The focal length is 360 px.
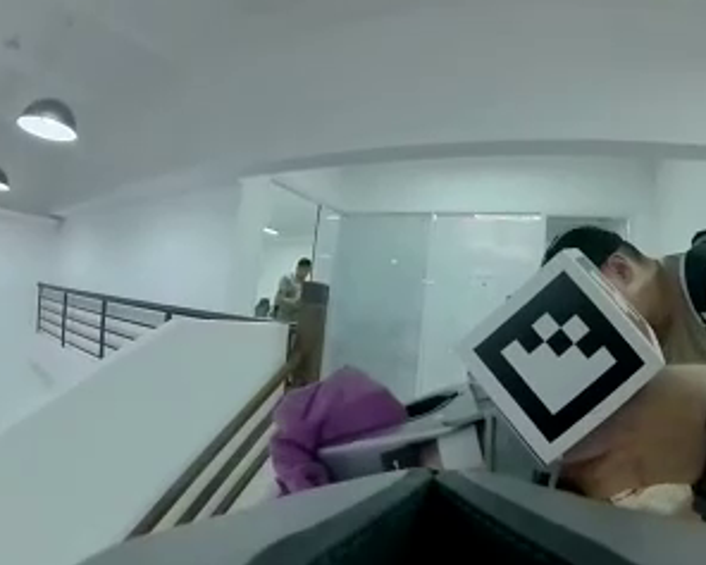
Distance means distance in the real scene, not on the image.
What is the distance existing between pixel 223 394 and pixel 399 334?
8.096 feet

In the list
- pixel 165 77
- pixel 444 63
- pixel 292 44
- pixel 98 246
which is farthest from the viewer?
pixel 98 246

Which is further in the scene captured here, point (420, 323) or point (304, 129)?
point (420, 323)

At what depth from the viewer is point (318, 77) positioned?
248.4 cm

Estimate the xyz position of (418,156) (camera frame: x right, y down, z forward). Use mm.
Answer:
(391, -795, 2159)

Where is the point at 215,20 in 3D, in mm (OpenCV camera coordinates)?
(-1298, -2318, 2823)

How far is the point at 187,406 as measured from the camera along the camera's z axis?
1.733 metres

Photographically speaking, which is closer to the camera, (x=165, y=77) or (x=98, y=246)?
(x=165, y=77)

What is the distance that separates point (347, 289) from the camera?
4.409 metres

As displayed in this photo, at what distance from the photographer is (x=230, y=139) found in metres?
2.906

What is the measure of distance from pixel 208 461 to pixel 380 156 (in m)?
2.056

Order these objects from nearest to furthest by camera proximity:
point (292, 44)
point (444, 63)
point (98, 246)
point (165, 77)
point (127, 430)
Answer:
point (127, 430) → point (444, 63) → point (292, 44) → point (165, 77) → point (98, 246)

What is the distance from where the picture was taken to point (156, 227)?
12.829ft

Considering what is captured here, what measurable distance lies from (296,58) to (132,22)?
1762 mm

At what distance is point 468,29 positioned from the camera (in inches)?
76.63

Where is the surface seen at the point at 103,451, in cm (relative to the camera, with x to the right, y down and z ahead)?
(-108.7, 69.5, 134.4)

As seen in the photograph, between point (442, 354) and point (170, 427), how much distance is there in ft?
9.402

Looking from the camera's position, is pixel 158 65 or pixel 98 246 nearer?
pixel 158 65

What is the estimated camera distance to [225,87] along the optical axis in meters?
3.010

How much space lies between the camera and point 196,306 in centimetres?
346.9

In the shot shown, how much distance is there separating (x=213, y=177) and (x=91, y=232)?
2996mm

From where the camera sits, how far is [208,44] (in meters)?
3.114

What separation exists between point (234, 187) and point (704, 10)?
12.437ft
